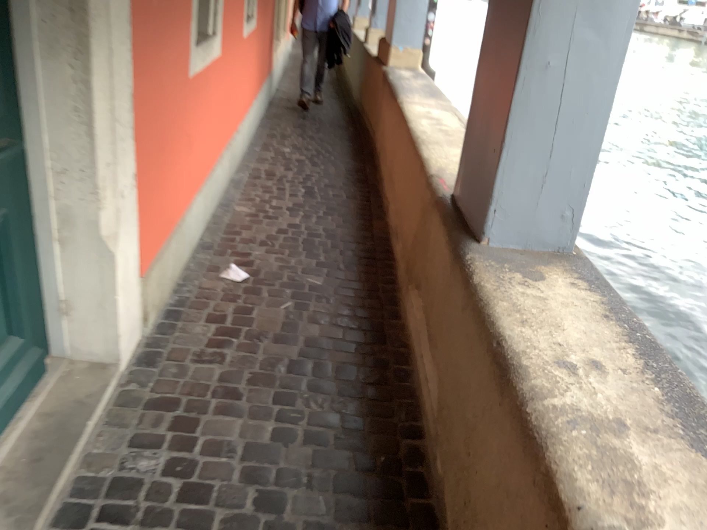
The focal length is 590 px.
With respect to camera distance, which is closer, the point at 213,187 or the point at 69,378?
the point at 69,378

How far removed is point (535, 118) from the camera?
172 cm

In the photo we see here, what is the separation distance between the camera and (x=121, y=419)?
1.88 metres

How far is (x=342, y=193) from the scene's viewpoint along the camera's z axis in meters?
4.24

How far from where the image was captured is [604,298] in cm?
164

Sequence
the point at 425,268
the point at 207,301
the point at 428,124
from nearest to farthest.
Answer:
the point at 425,268
the point at 207,301
the point at 428,124

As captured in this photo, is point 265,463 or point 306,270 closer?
point 265,463

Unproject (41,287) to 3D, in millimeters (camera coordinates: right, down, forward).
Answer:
(-964, 68, 1860)

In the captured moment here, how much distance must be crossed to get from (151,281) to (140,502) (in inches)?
35.7

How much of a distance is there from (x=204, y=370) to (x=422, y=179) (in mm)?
1329

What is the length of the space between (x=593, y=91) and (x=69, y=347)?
6.15 ft

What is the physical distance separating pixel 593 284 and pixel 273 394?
3.67 feet

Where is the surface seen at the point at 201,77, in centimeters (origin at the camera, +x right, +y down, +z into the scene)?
(-70, -91, 285)

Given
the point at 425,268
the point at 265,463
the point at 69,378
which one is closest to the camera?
the point at 265,463

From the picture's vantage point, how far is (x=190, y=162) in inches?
108

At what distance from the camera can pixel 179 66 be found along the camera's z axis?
2.36m

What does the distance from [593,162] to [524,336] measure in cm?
69

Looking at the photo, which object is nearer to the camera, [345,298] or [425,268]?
[425,268]

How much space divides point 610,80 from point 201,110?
1.95 m

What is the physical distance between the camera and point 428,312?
229 cm

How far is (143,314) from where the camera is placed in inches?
87.5

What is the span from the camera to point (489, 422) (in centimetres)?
136

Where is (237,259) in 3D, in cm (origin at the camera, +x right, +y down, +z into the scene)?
(-57, -3, 306)
